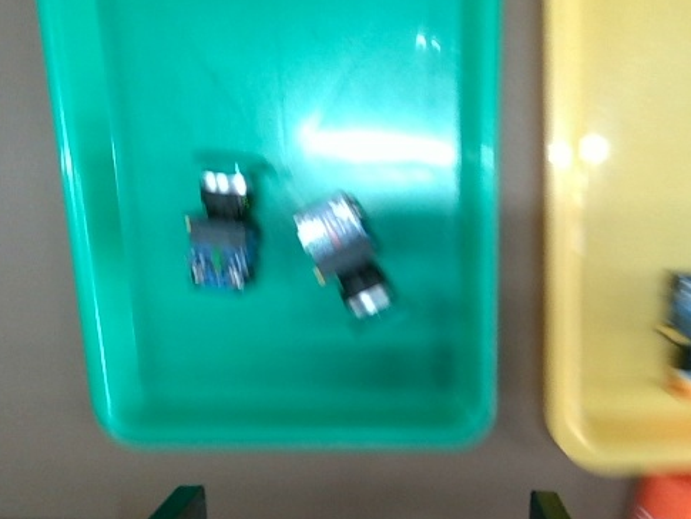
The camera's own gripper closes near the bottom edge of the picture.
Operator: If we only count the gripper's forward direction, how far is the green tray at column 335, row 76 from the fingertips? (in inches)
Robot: The forward distance from the fingertips along the gripper's pointing direction to the green tray at column 335, row 76 is 7.2 in.
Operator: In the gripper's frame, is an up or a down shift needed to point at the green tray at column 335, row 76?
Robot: For pointing at the green tray at column 335, row 76, the required vertical shift in the gripper frame is up.
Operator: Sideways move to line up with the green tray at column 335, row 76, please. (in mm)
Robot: In the left-right direction, the green tray at column 335, row 76 is displaced from the claw by 31 mm left.
